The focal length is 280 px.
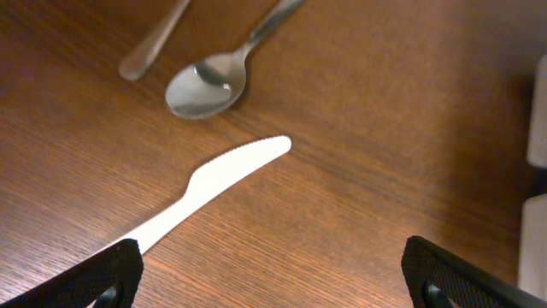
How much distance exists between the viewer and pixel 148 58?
0.694 ft

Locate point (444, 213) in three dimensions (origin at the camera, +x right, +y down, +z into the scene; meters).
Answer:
(0.118, 0.041, 0.191)

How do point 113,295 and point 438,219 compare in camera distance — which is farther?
point 438,219

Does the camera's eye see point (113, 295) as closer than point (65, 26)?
Yes

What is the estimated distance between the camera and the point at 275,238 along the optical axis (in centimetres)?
18.9

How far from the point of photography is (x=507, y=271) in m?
0.185

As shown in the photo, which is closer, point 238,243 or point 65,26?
point 238,243

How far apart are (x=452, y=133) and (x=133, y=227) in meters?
0.237

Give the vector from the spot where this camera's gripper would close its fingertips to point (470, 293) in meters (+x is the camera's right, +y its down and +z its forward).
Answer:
(0.047, -0.001, -0.031)

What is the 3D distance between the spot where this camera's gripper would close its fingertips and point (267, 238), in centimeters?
9.7

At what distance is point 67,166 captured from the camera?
0.199m

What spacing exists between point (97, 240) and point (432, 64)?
0.274m

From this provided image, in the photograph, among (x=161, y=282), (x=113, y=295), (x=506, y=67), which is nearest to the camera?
(x=113, y=295)

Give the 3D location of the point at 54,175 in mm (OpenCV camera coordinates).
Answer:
(-159, 15, 198)

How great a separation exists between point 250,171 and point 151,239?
3.21 inches

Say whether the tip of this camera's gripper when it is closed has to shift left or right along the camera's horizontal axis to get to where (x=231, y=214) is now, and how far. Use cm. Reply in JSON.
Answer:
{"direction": "left", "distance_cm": 2.9}

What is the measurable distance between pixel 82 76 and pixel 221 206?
14.7 centimetres

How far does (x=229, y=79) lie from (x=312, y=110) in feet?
0.209

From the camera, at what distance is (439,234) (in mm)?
189

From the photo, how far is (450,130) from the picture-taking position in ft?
0.658

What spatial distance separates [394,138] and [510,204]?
0.300 feet

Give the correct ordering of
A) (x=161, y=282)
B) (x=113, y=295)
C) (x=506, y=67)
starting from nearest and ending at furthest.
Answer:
(x=113, y=295), (x=161, y=282), (x=506, y=67)

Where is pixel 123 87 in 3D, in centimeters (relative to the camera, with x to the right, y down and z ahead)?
(-11.4, -5.1, 20.8)

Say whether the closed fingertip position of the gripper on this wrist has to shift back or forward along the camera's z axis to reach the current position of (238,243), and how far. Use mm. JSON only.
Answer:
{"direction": "forward", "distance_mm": 94}

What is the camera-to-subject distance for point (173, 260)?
7.38 inches

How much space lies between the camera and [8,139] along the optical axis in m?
0.203

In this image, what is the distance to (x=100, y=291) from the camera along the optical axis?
7.3 centimetres
